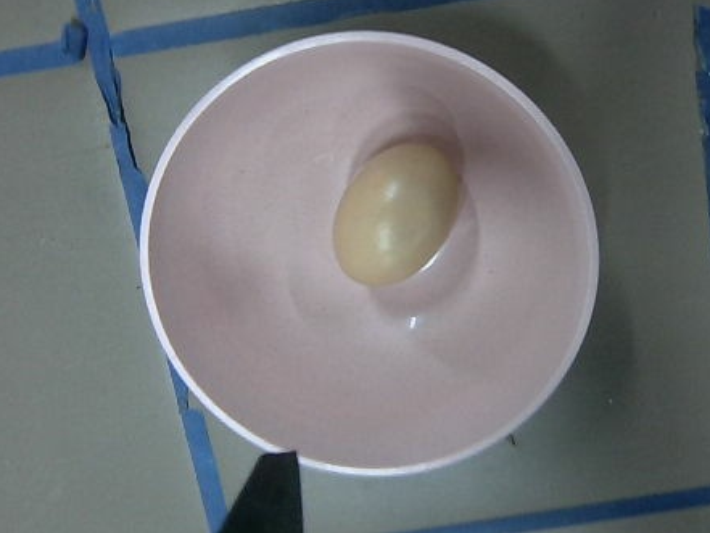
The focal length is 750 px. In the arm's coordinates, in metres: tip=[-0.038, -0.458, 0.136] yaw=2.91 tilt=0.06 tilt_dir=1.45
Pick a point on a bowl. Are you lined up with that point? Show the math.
Bowl: pixel (401, 377)
Where the gripper would land: (491, 279)
Gap right in the image ~ -0.037 m
Gap up in the image ~ -0.034 m
Image right, in the arm's axes = (cos(yaw), sin(yaw)) = (cos(2.91), sin(2.91)) = (-0.973, 0.230)
Image up, in the arm's axes = (-sin(yaw), cos(yaw)) = (-0.230, -0.973)
Move = gap right * image right + gap up * image up = -0.037 * (-0.973, 0.230) + (-0.034) * (-0.230, -0.973) = (0.044, 0.025) m
Target = tip + move = (-0.038, -0.458) + (0.044, 0.025) = (0.006, -0.433) m
Length of the move = sqrt(0.044**2 + 0.025**2) = 0.051 m
Lined up (within 0.02 m)? 0.051 >= 0.02, so no
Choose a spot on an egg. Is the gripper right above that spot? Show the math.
Egg: pixel (398, 206)
Where the gripper would land: (491, 279)
Gap right in the image ~ -0.034 m
Gap up in the image ~ 0.037 m
Image right, in the arm's axes = (cos(yaw), sin(yaw)) = (cos(2.91), sin(2.91)) = (-0.973, 0.230)
Image up, in the arm's axes = (-sin(yaw), cos(yaw)) = (-0.230, -0.973)
Move = gap right * image right + gap up * image up = -0.034 * (-0.973, 0.230) + 0.037 * (-0.230, -0.973) = (0.025, -0.044) m
Target = tip + move = (-0.038, -0.458) + (0.025, -0.044) = (-0.013, -0.502) m
Length of the move = sqrt(0.025**2 + (-0.044)**2) = 0.051 m
Lined up (within 0.02 m)? 0.051 >= 0.02, so no
